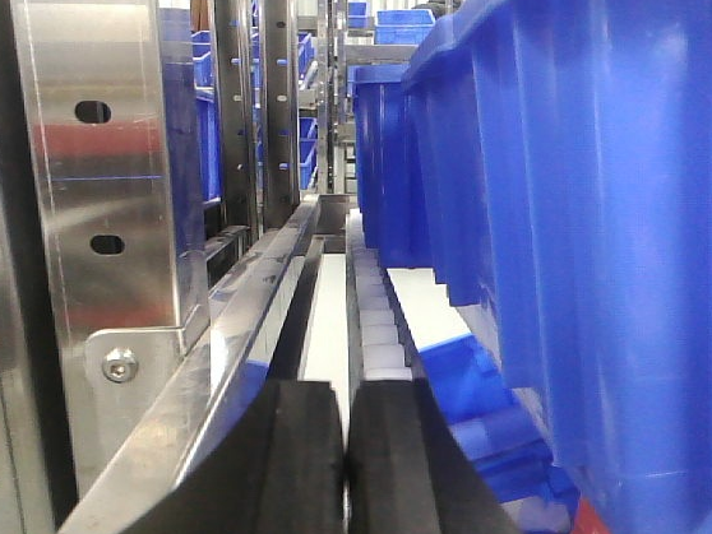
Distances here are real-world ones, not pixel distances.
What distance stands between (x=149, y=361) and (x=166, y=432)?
0.146 ft

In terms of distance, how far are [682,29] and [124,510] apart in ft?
0.64

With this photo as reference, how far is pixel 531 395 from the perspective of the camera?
0.24 m

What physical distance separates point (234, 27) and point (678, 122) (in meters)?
0.72

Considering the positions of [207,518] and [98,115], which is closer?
[207,518]

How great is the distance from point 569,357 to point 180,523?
152 millimetres

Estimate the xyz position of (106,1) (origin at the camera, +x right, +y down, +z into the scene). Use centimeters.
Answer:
(-8.3, -8.8, 20.5)

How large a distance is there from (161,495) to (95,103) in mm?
131

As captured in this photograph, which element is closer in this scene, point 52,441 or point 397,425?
point 397,425

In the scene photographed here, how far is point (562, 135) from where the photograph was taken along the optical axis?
0.18 metres

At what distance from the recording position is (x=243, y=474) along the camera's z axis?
0.08 m

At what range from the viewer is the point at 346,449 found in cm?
9.3

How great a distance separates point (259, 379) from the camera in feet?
0.91

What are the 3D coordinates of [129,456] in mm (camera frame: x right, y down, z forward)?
(-73, 61, 205)

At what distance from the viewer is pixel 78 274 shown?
235 mm

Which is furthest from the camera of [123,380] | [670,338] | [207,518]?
[123,380]

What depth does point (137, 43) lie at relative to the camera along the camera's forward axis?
209 millimetres

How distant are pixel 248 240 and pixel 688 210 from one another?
69.6cm

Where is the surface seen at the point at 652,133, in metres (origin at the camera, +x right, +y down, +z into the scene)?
(0.075, -0.034, 0.162)

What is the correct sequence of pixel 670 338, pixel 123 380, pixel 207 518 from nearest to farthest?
pixel 207 518 → pixel 670 338 → pixel 123 380

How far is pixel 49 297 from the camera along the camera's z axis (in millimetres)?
243

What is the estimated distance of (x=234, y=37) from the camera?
792mm

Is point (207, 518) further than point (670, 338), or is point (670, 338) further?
point (670, 338)
